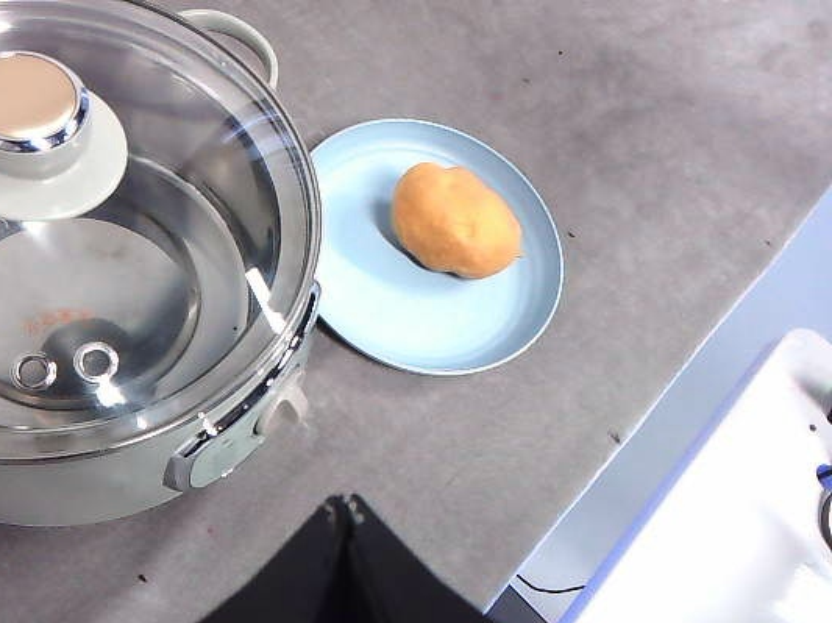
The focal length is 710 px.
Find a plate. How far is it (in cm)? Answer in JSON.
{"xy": [380, 305], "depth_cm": 48.2}
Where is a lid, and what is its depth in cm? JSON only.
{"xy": [194, 174], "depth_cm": 40.9}
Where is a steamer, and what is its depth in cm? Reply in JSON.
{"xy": [69, 486], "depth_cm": 29.9}
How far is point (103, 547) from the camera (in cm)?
39.2
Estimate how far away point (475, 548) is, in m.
0.44
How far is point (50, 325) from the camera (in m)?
0.38
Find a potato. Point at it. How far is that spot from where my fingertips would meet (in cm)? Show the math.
Where the fingertips would meet: pixel (343, 518), depth ≈ 13.3 cm
Potato: pixel (456, 219), depth ≈ 46.0 cm
Forward = object depth - fingertip depth = 46.0 - 13.3 = 32.7 cm
Right of the fingertips ≈ 7.3 cm
Down from the fingertips ≈ -12.8 cm
Total distance = sqrt(forward^2 + right^2 + down^2) = sqrt(32.7^2 + 7.3^2 + (-12.8)^2) = 35.9 cm
